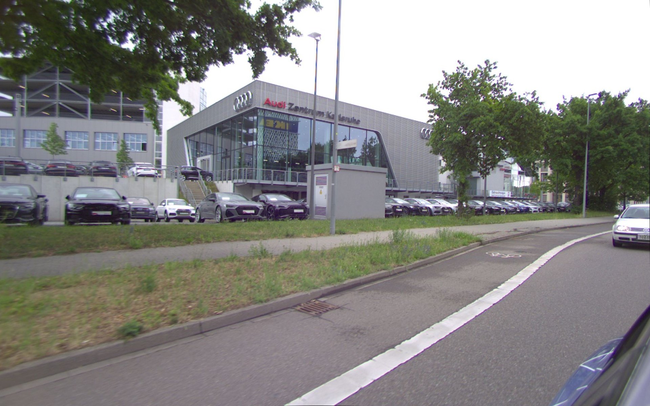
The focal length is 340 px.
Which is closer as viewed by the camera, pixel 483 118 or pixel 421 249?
pixel 421 249

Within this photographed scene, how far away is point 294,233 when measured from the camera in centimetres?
1080

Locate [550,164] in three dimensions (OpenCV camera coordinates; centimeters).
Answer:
(2003, -287, 2922)

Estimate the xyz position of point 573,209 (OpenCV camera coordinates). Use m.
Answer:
(23.79, 0.97, 31.58)

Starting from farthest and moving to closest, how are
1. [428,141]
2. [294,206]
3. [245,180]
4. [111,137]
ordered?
[111,137], [245,180], [428,141], [294,206]

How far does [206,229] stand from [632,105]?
35.5 meters

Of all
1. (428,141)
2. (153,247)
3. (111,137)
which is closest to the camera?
(153,247)

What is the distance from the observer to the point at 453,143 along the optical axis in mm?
17563

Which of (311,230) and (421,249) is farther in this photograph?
(311,230)

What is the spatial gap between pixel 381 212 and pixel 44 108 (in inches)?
2644

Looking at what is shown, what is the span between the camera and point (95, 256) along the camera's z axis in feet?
22.7

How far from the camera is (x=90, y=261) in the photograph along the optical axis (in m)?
6.46

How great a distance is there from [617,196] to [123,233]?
49.2m

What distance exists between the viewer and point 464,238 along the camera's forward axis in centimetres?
1072

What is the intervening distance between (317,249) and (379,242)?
2068 mm

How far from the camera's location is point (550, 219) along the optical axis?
22799 mm

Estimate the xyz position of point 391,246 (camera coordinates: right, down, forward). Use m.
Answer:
(1.94, 1.24, 9.15)

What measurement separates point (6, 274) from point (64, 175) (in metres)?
21.6

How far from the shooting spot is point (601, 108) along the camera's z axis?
28.3 meters

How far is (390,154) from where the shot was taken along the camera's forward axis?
4259 cm

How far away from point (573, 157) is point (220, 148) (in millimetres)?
63301

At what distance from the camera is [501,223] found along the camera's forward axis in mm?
18374

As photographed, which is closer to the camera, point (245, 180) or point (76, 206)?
point (76, 206)
